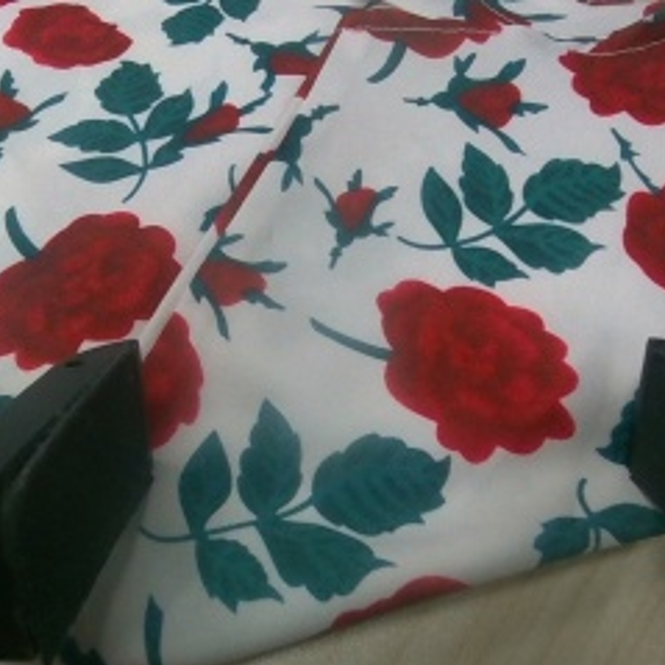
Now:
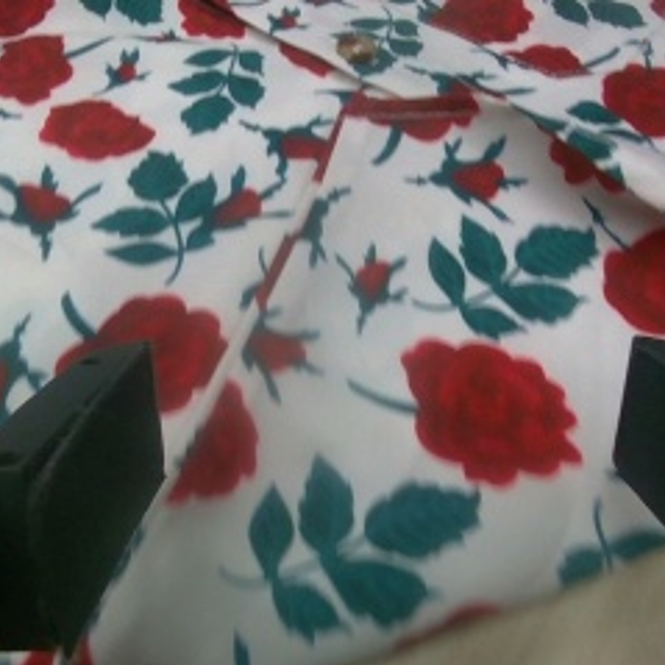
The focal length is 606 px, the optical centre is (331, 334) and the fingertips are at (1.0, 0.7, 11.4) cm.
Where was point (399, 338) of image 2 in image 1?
[377, 275]
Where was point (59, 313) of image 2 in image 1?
[2, 228]
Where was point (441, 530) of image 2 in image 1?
[399, 495]
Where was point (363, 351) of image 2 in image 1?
[333, 288]
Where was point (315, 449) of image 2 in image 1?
[265, 394]
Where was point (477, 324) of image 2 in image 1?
[470, 266]
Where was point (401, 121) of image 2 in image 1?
[406, 34]
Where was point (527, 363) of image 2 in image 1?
[524, 313]
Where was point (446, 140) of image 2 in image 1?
[457, 56]
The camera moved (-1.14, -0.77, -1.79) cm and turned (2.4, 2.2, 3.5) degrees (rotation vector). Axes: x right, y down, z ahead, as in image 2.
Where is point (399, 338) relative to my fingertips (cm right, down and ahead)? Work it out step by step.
Match in image 1: (377, 275)
Lens distortion: small
Corrected for the turn = (377, 275) rotated by (-2.4, -2.2, -3.5) degrees = (351, 299)
Shift in x = 351 - 399 = -48 px
Pixels from centre = 351 - 331 = 20 px
Depth = (focal length * move right - pixels from centre * move ahead) / shift = (606 * (-1.14) - 20 * (-1.79)) / (-48) = (-690.84 - (-35.8)) / (-48) = -655.04 / (-48) = 13.6 cm
Right of the camera = (x - centre x) * depth / focal length = (399 - 331) * 13.6 / 606 = 1.5 cm
Down from the camera = (y - centre y) * depth / focal length = (338 - 334) * 13.6 / 606 = 0.1 cm
Offset = (right, down, depth) - fingertips = (1.5, 0.1, 13.6) - (1.0, 0.7, 11.4) = (0.5, -0.6, 2.2) cm
Would the fingertips close on that exact spot? no
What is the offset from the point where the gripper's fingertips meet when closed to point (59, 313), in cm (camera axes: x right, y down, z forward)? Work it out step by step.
Match in image 1: (2, 228)
Lens distortion: small
Corrected for the turn = (2, 228) rotated by (-2.4, -2.2, -3.5) degrees = (-32, 273)
Shift in x = -32 - 59 = -91 px
Pixels from centre = -32 - 331 = -363 px
Depth = (focal length * move right - pixels from centre * move ahead) / shift = (606 * (-1.14) - (-363) * (-1.79)) / (-91) = (-690.84 - 649.77) / (-91) = -1340.61 / (-91) = 14.7 cm
Right of the camera = (x - centre x) * depth / focal length = (59 - 331) * 14.7 / 606 = -6.6 cm
Down from the camera = (y - centre y) * depth / focal length = (313 - 334) * 14.7 / 606 = -0.5 cm
Offset = (right, down, depth) - fingertips = (-6.6, -0.5, 14.7) - (1.0, 0.7, 11.4) = (-7.6, -1.2, 3.3) cm
Would the fingertips close on that exact spot? no
